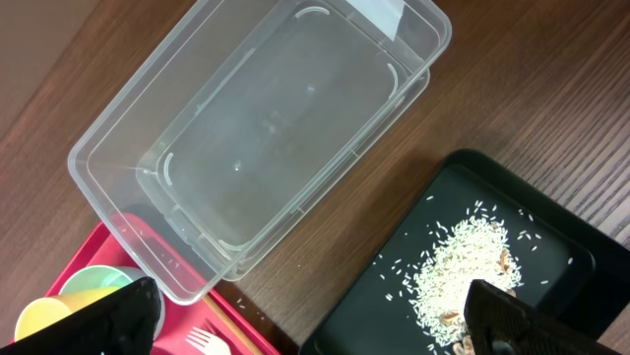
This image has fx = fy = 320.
**With depth held fixed, what translation aligns the gripper with the fork?**
4.9 inches to the left / 9.7 inches down

**Must the end effector translate rightward to align with the cup seen at (x=46, y=310)?**
no

**Forward distance along the gripper's pointing direction, fingertips to the fork?**
7.0 inches

